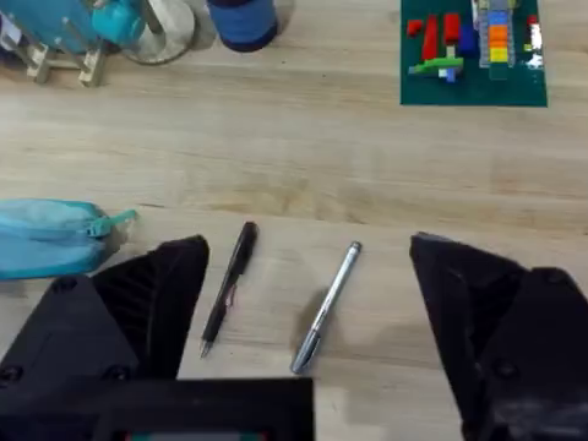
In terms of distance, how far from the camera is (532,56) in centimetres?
49.8

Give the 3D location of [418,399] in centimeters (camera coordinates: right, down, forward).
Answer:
(11.6, 16.7, 41.7)

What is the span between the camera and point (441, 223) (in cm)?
46.0

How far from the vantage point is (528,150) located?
0.472 m

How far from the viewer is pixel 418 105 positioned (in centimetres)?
50.0

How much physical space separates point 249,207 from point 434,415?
27.4 cm

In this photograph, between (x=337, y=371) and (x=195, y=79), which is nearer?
(x=337, y=371)

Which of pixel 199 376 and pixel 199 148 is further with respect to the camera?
pixel 199 148

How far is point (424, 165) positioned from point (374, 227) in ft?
0.289

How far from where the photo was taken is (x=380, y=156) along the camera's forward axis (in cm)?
48.8

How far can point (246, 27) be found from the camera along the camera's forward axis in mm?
504

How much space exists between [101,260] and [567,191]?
49.7cm

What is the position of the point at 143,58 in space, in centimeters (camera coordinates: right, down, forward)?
(-18.3, -19.8, 54.9)

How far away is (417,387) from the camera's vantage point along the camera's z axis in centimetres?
42.0

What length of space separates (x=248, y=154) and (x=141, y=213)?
5.29 inches

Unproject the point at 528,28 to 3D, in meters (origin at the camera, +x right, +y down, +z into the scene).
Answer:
(0.271, -0.222, 0.507)

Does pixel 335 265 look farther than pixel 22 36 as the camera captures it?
No

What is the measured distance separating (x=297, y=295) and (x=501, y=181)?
0.805 feet

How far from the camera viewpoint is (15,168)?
53.4 cm

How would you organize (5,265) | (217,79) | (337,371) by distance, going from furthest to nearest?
(217,79) → (5,265) → (337,371)

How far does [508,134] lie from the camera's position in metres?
0.479

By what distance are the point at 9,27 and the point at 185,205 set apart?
295 millimetres

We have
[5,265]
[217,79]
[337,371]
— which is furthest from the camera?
[217,79]
